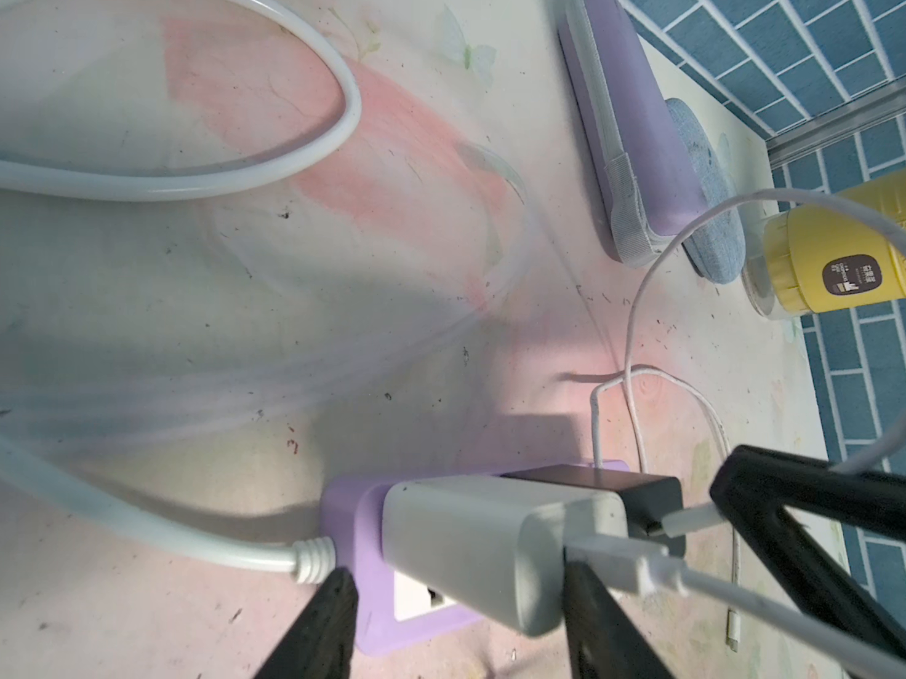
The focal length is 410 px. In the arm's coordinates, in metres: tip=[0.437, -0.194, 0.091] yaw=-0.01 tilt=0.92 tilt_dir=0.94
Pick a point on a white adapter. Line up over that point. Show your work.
White adapter: at (475, 534)
Where the gripper would land: (414, 553)
Gap right in the picture: about 0.005 m
Gap up in the picture: about 0.007 m
Picture right, in the arm's axes = (cos(yaw), sin(yaw)) = (cos(-0.01), sin(-0.01)) = (1.000, -0.010)
Picture up, in the arm's axes = (-sin(yaw), cos(yaw)) = (0.010, 1.000)
Move = gap right * picture right + gap up * picture up = 0.005 * (1.000, -0.010) + 0.007 * (0.010, 1.000) = (0.005, 0.007) m
New position = tip + move = (0.437, -0.194) + (0.005, 0.007) = (0.442, -0.187) m
Distance to move = sqrt(0.005^2 + 0.007^2) = 0.009 m
Lined up before the move (within 0.02 m)? 0.009 < 0.02, so yes
